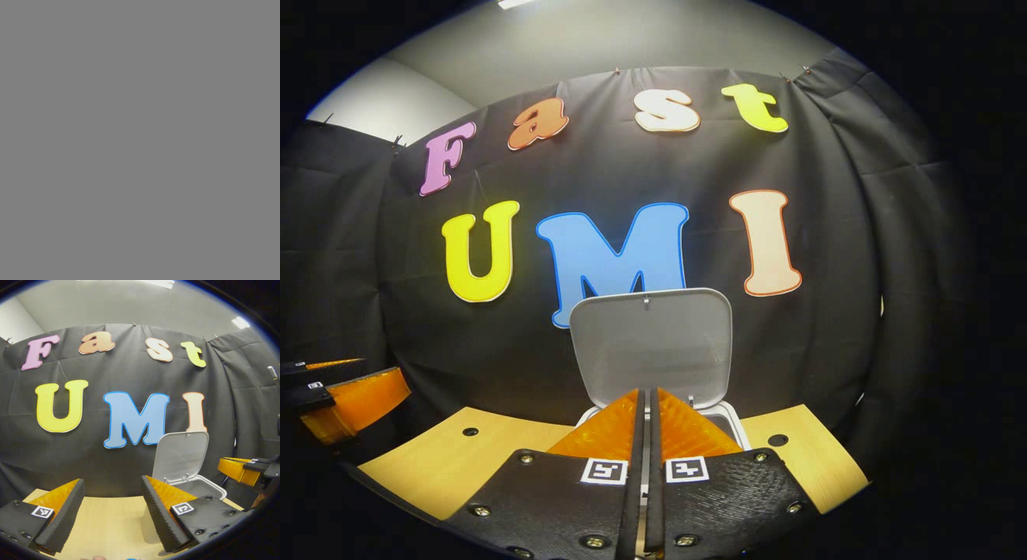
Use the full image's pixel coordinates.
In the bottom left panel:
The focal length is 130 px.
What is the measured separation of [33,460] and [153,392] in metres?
0.914

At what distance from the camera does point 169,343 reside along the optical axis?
86.5 centimetres

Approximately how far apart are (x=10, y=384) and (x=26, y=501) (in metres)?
0.948

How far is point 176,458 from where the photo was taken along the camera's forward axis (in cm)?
42.8

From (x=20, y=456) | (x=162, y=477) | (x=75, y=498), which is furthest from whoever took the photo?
(x=20, y=456)

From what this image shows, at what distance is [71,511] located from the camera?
0.068m

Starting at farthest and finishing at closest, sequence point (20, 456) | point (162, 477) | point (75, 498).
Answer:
point (20, 456)
point (162, 477)
point (75, 498)

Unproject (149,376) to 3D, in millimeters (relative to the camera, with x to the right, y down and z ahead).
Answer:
(72, -322, 773)

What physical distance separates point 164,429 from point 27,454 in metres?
0.895

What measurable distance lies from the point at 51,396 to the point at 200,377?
1105 millimetres

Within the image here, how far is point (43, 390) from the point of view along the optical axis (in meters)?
0.576

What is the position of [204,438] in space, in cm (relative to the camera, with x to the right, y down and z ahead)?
(26.6, 7.9, 45.2)

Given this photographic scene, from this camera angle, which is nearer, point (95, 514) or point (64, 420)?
point (95, 514)

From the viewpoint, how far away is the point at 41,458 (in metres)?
0.544

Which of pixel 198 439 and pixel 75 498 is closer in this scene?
pixel 75 498

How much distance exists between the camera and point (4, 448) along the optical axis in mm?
451

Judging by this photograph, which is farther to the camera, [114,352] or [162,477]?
[114,352]

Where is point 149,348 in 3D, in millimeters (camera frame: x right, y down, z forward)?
(108, -610, 803)

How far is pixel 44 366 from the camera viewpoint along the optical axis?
0.587m

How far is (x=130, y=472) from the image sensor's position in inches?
27.19

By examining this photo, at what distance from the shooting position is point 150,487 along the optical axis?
11.5 cm

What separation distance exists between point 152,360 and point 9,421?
43.96 inches

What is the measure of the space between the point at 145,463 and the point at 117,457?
18.3 centimetres
